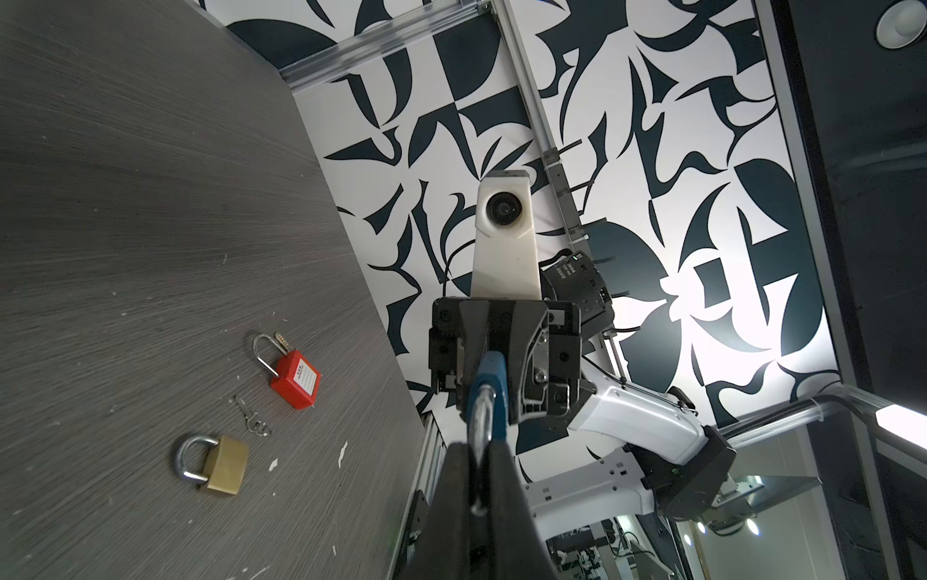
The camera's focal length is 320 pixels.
Out of the brass padlock at (223, 464) and the shackle at (483, 417), the one positioned closer to the gripper's fingertips is the shackle.
For the loose key at (251, 419) to end up where the shackle at (483, 417) is, the camera-frame move is 8.0 in right, 3.2 in up and 7.7 in back.
